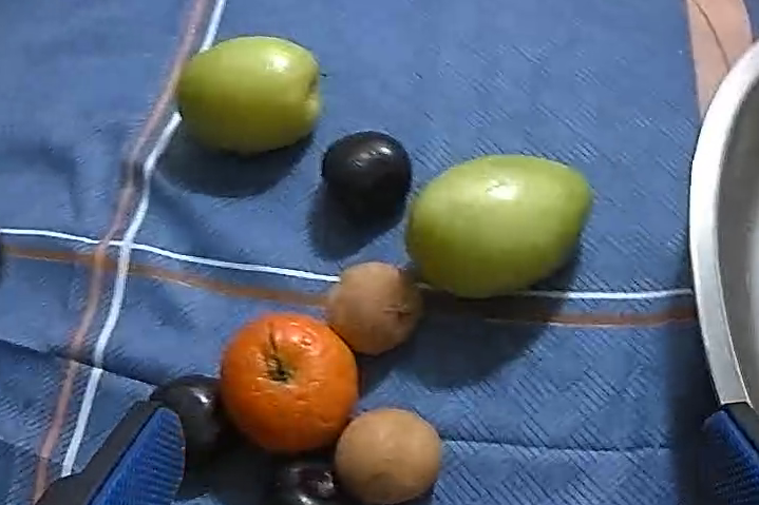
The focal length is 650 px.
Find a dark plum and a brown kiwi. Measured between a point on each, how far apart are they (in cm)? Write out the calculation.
Dark plum: pixel (198, 415), depth ≈ 15.9 cm
Brown kiwi: pixel (375, 307), depth ≈ 16.8 cm
Gap in the image plane ≈ 5.5 cm
Depth gap = 16.8 - 15.9 = 0.9 cm
Total distance = √(gap in the image plane² + depth gap²) = √(5.5² + 0.9²) = 5.6 cm
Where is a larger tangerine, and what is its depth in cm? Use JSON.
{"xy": [288, 384], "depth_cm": 15.1}
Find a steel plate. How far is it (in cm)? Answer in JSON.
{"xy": [747, 178], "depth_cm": 18.4}
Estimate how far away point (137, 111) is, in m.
0.23
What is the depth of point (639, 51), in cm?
22.2
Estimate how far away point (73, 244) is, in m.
0.20
